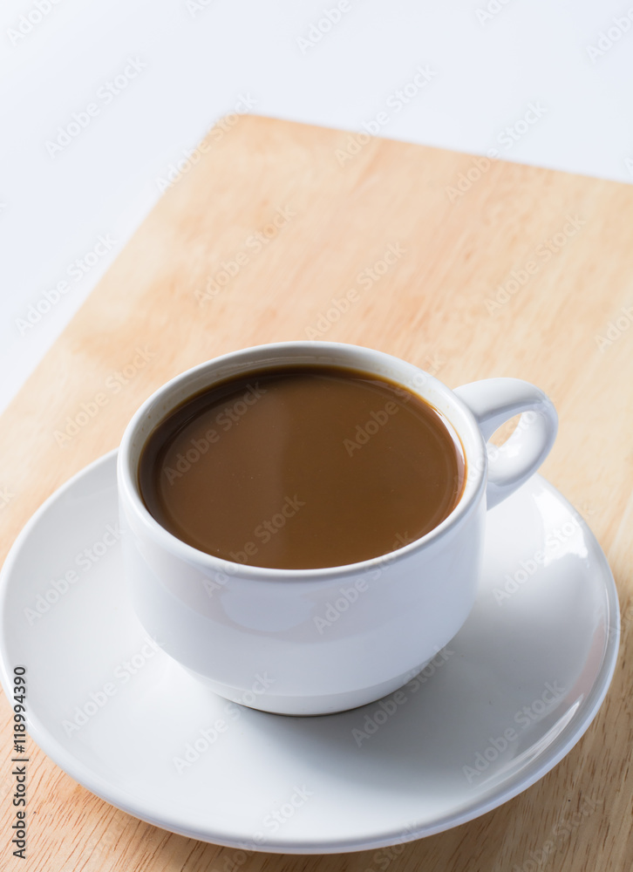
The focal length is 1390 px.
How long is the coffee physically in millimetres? 75 mm
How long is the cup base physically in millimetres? 55 mm
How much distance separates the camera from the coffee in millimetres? 319 mm
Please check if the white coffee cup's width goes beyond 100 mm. no
